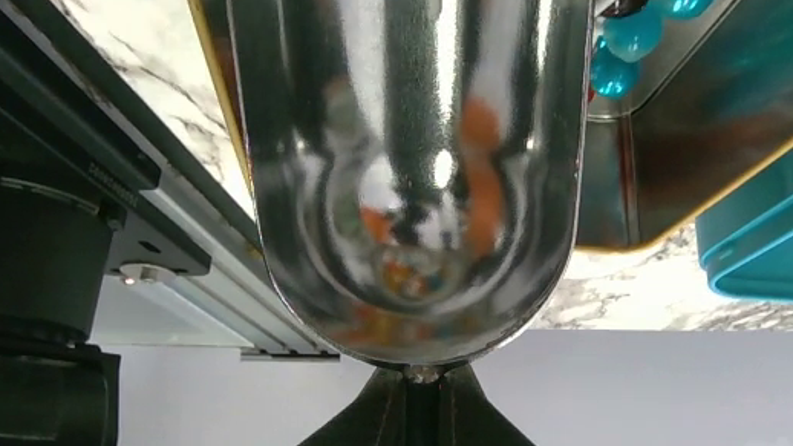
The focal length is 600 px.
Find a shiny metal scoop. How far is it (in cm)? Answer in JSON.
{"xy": [411, 46], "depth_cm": 10.1}
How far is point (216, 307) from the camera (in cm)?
43.4
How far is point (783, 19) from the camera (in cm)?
13.7
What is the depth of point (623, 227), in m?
0.20
